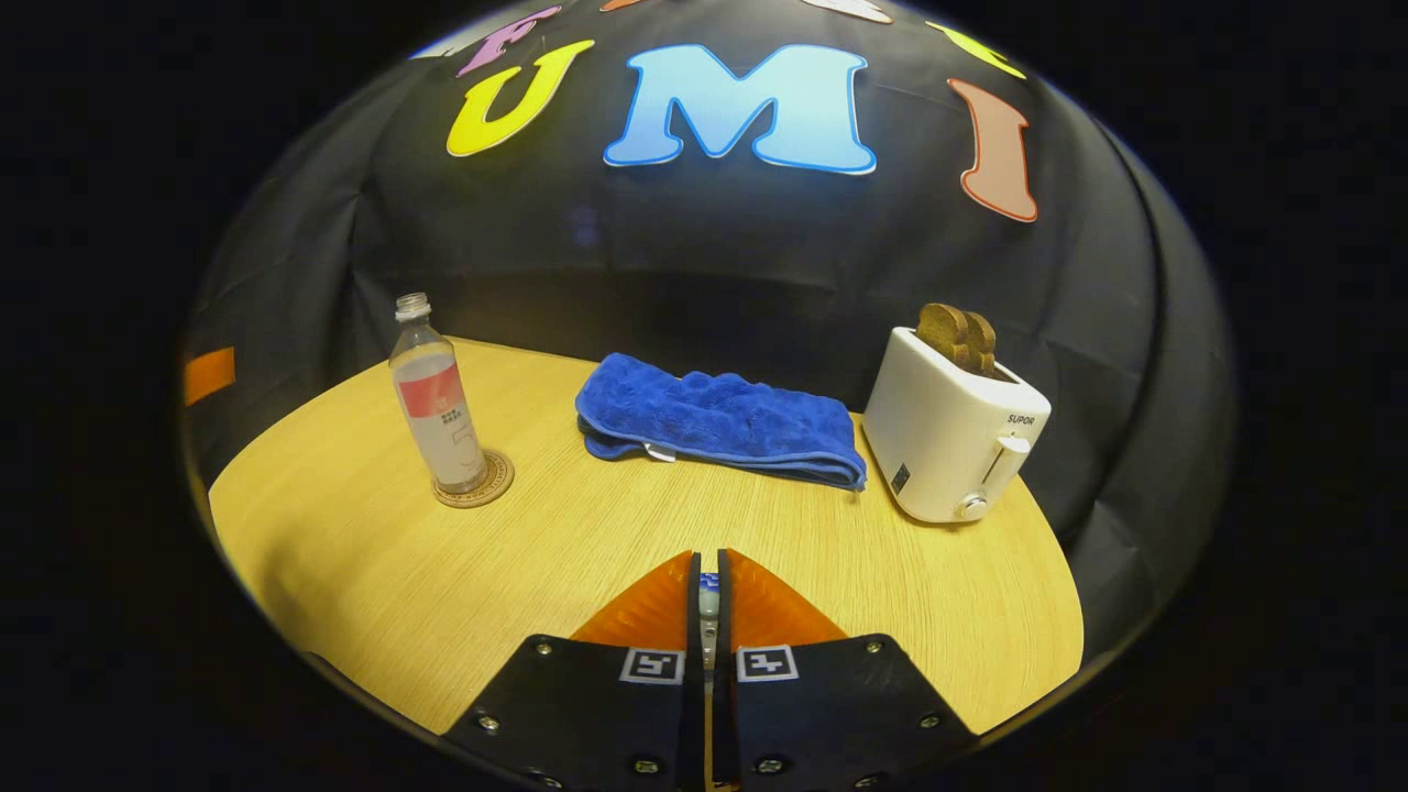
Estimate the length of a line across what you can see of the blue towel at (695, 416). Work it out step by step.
Physical size ≈ 32.9 cm
Endpoints: (575, 401), (854, 436)
Apparent size = sqrt((854 - 575)^2 + (436 - 401)^2) = 281 px
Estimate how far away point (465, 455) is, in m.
0.263
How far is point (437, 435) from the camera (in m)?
0.233
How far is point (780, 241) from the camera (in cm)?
39.8
